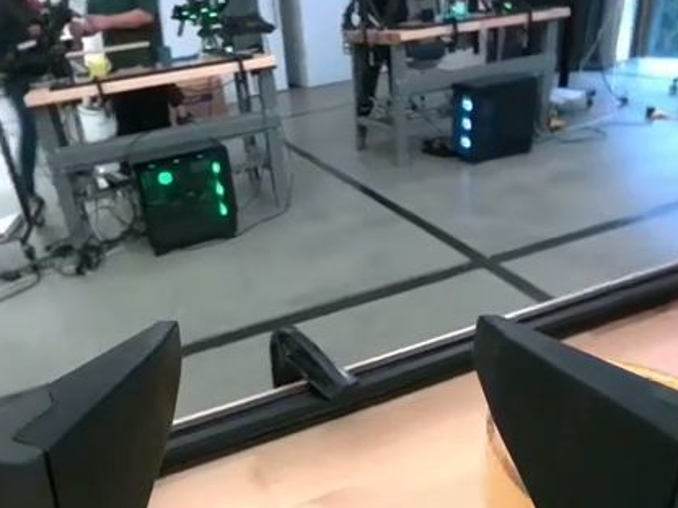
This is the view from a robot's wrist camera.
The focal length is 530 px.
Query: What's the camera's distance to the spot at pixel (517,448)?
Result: 0.095 m
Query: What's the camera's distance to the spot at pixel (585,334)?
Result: 0.408 m
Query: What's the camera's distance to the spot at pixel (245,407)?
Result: 0.328 m
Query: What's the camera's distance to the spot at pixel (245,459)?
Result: 0.309 m
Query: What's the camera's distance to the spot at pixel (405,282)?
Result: 2.165 m
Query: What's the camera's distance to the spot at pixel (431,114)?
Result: 3.700 m
